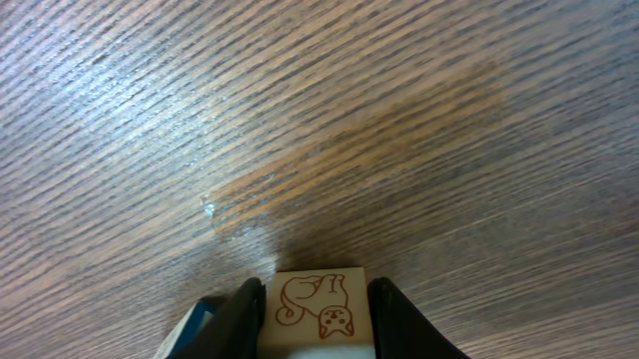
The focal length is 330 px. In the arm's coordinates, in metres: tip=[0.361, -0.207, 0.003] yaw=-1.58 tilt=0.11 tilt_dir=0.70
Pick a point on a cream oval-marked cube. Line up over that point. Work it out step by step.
Cream oval-marked cube: at (318, 327)
Going straight down, the gripper lands at: (317, 294)
Gap right in the picture: about 0.001 m
Gap up in the picture: about 0.001 m
Picture right, in the arm's axes = (cos(yaw), sin(yaw)) = (cos(-1.58), sin(-1.58)) = (-0.009, -1.000)
Picture up, in the arm's axes = (-sin(yaw), cos(yaw)) = (1.000, -0.009)
Move = gap right * picture right + gap up * picture up = 0.001 * (-0.009, -1.000) + 0.001 * (1.000, -0.009) = (0.001, -0.001) m
New position = tip + move = (0.361, -0.207) + (0.001, -0.001) = (0.362, -0.208) m
Distance to move = sqrt(0.001^2 + (-0.001)^2) = 0.001 m
Lined up already (within 0.02 m)? 0.001 < 0.02, so yes
